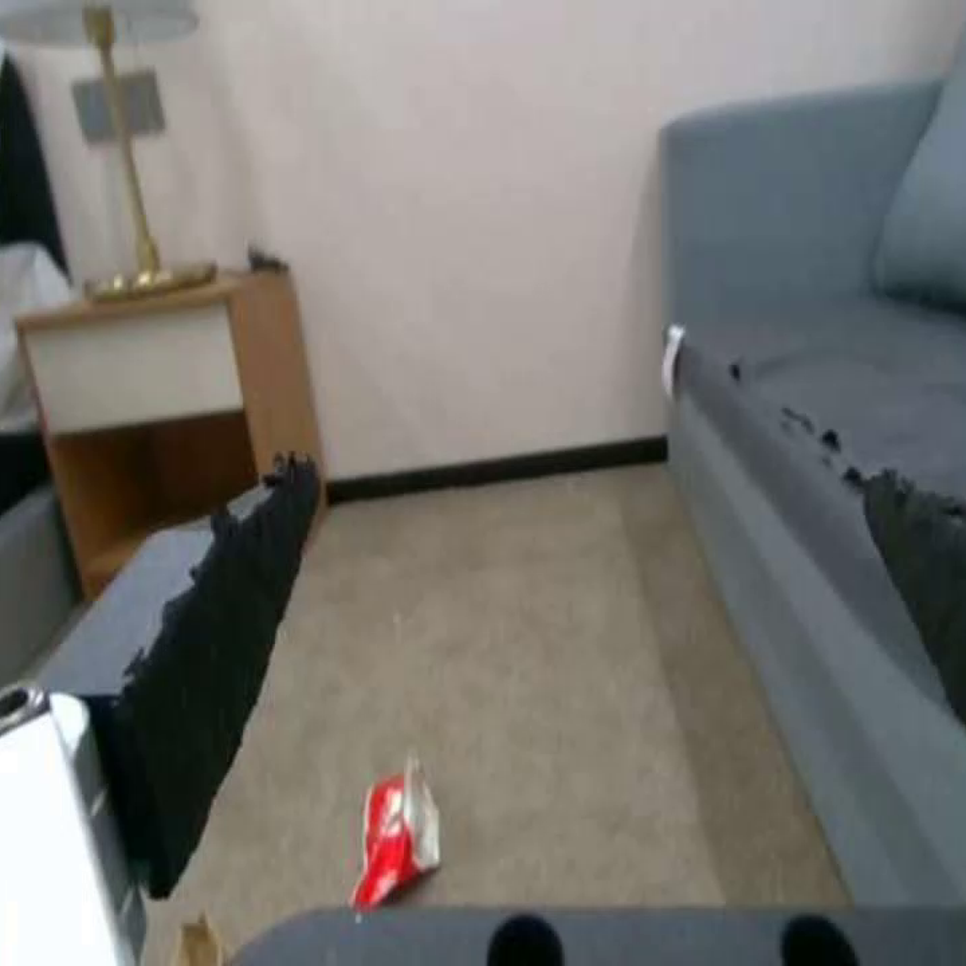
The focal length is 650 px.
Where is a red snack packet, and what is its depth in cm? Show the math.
Position in the image: (400, 816)
Edges: (364, 829), (437, 839)
Apparent span = √((437 − 364)² + (839 − 829)²) = 74 px
Actual span ≈ 8.3 cm
Distance from the camera = focal length × actual span ÷ apparent span = 650 × 8.3 ÷ 74 = 72.9 cm
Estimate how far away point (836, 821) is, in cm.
60.6
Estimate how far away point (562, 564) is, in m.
1.231
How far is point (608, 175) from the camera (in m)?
1.415
